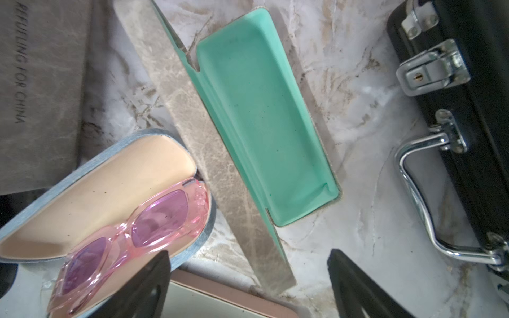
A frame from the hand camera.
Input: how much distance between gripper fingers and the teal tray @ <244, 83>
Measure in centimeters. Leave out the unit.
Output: 12.8
